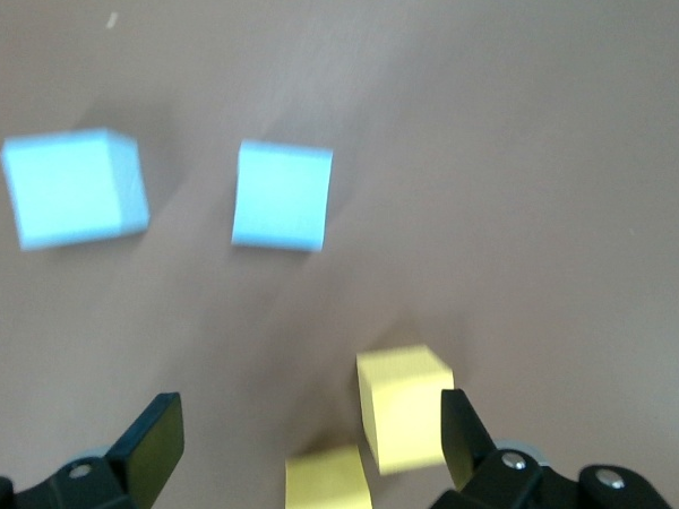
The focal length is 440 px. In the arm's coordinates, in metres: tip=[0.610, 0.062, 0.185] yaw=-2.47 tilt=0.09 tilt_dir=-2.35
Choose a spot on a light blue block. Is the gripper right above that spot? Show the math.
Light blue block: pixel (75, 186)
Spot straight below the gripper: (303, 289)
Offset right in the picture ≈ -0.141 m
Offset up in the picture ≈ 0.084 m
Picture right, in the arm's axes = (cos(yaw), sin(yaw)) = (cos(-2.47), sin(-2.47)) = (-0.783, -0.622)
Picture up, in the arm's axes = (-sin(yaw), cos(yaw)) = (0.622, -0.783)
Move = offset right * picture right + offset up * picture up = -0.141 * (-0.783, -0.622) + 0.084 * (0.622, -0.783) = (0.163, 0.022) m
Target = tip + move = (0.610, 0.062) + (0.163, 0.022) = (0.773, 0.084) m
Distance to move = sqrt(0.163^2 + 0.022^2) = 0.164 m
Lined up (within 0.02 m)? 0.164 >= 0.02, so no
